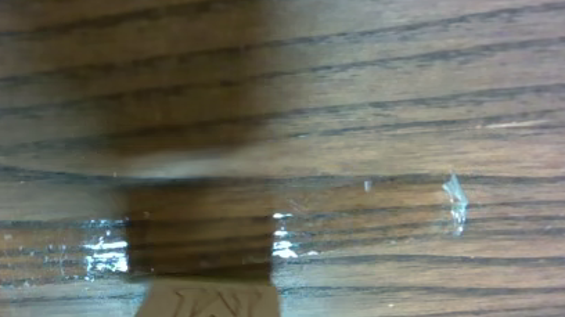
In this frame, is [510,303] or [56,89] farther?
[510,303]

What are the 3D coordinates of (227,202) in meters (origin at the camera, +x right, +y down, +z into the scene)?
(-0.012, 0.010, 0.100)

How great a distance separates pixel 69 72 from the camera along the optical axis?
0.08m

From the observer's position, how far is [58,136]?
87mm

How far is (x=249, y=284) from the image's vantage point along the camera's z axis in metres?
0.10

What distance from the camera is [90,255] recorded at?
9.9cm

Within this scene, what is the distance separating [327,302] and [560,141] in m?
0.06

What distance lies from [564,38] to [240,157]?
6.8 centimetres

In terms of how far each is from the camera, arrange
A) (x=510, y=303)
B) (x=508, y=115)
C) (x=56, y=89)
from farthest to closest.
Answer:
(x=510, y=303), (x=508, y=115), (x=56, y=89)

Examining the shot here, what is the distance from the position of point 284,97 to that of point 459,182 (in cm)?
4.6

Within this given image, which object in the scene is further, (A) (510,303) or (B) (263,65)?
(A) (510,303)

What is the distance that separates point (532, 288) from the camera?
0.413ft

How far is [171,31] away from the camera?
8.4 cm

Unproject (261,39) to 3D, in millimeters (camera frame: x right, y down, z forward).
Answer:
(-4, -22, 87)

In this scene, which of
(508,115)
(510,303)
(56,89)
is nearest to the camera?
(56,89)

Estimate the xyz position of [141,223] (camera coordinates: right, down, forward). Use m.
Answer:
(-0.032, 0.015, 0.098)

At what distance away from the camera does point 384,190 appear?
10.6cm

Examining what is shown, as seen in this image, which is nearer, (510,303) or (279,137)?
(279,137)

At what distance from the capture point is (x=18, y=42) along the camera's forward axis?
0.259 ft

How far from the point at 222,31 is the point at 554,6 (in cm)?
6.4

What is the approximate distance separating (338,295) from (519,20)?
0.236 ft

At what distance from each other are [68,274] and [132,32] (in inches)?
2.32

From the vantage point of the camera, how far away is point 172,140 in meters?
0.09
